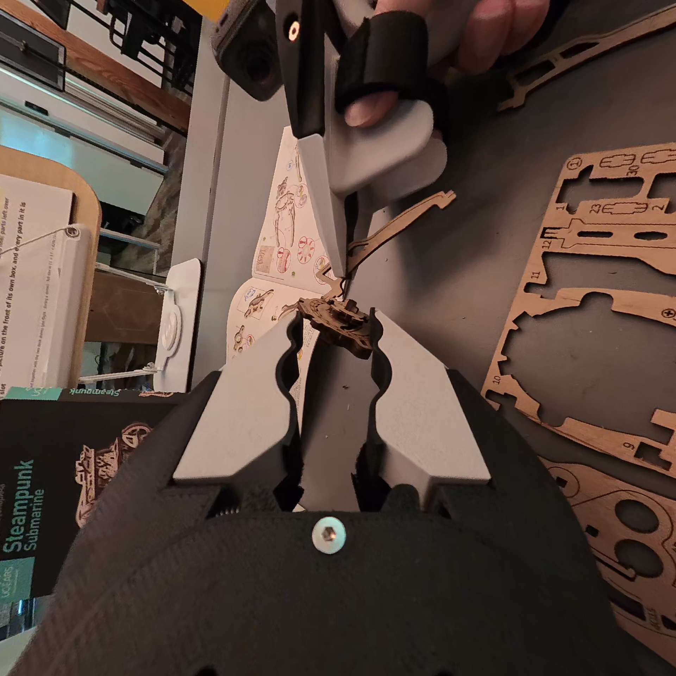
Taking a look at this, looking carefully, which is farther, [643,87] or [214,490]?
[643,87]

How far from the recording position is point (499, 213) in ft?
0.461

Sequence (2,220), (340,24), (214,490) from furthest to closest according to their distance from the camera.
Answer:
1. (2,220)
2. (340,24)
3. (214,490)

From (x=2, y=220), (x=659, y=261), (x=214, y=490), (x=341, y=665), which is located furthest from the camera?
(x=2, y=220)

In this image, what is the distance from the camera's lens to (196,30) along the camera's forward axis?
1667mm

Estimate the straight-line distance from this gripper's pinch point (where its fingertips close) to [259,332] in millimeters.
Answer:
123

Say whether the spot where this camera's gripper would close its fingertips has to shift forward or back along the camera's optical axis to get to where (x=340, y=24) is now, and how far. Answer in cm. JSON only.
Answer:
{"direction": "back", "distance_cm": 2.5}

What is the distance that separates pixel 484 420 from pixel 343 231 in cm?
10.9

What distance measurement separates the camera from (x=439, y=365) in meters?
0.096

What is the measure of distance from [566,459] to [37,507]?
1.373ft

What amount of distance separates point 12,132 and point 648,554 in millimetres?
4912

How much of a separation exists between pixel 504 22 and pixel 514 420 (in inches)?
6.19

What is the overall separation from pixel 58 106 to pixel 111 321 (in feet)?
8.355

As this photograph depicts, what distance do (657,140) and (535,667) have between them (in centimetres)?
16.3

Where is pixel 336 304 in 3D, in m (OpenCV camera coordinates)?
(-0.001, -0.017, 0.145)

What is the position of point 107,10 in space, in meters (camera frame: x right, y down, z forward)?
(-1.538, -2.186, 1.891)

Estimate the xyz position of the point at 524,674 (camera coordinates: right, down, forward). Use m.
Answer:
(0.024, 0.044, 0.037)

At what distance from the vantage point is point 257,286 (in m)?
0.284

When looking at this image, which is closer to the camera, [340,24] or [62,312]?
[340,24]

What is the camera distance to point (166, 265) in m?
3.213

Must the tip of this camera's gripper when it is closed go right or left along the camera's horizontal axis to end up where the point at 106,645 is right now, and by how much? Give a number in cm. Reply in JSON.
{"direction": "left", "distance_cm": 3.1}

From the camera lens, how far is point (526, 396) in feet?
0.405

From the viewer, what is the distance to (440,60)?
0.429ft

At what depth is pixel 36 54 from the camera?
1566mm

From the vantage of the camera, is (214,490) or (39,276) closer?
(214,490)

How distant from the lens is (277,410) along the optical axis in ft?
0.260

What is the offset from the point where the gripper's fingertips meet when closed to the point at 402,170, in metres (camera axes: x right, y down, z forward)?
(0.034, -0.072, -0.006)
